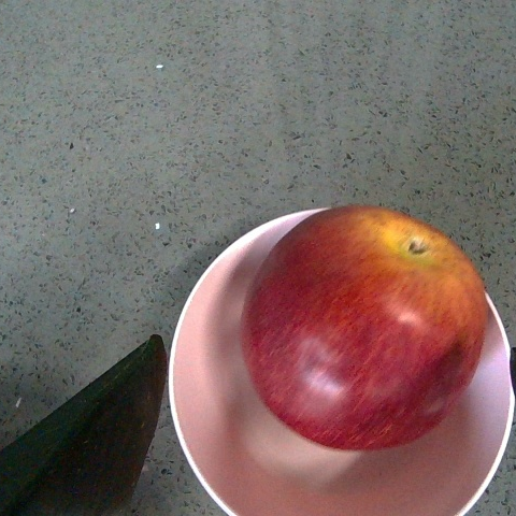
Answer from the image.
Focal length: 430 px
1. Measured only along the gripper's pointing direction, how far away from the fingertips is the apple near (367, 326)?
Approximately 1.1 centimeters.
